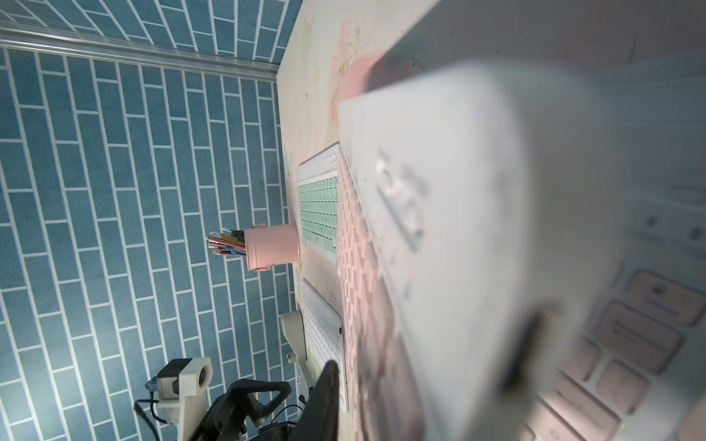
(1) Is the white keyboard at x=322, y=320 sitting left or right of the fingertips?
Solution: left
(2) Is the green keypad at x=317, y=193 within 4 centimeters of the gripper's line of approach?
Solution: no
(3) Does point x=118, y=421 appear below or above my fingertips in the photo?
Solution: below
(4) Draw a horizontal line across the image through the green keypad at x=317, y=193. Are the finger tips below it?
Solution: yes
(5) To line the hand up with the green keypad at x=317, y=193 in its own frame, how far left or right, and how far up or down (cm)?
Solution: left by 6.4 centimeters, then down by 4.3 centimeters
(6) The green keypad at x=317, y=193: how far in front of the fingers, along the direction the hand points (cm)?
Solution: approx. 31.3 centimeters
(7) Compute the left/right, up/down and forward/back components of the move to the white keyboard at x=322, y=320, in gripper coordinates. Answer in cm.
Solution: left by 6.4 centimeters, then down by 25.6 centimeters, then forward by 27.3 centimeters
